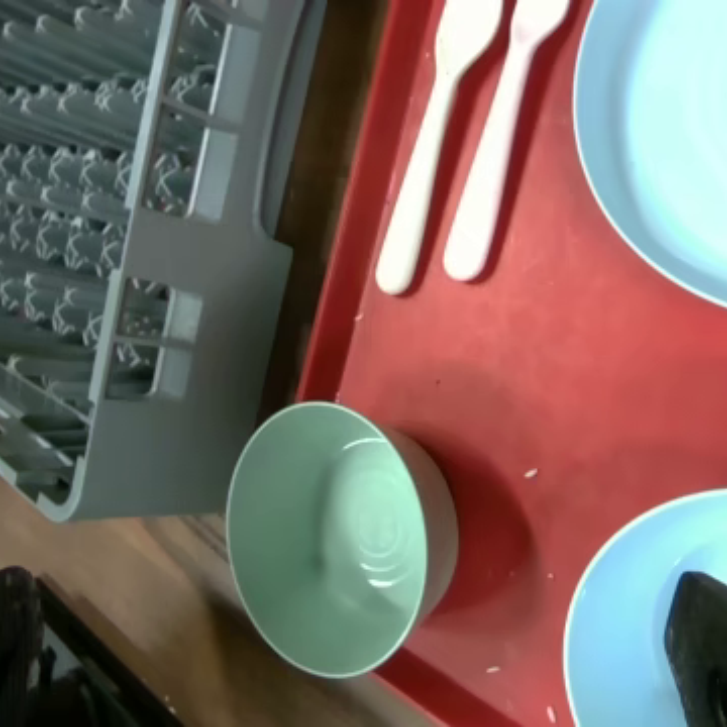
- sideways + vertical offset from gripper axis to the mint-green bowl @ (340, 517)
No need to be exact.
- 1 cm to the left, 14 cm down
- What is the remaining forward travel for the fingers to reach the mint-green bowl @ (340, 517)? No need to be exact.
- 20 cm
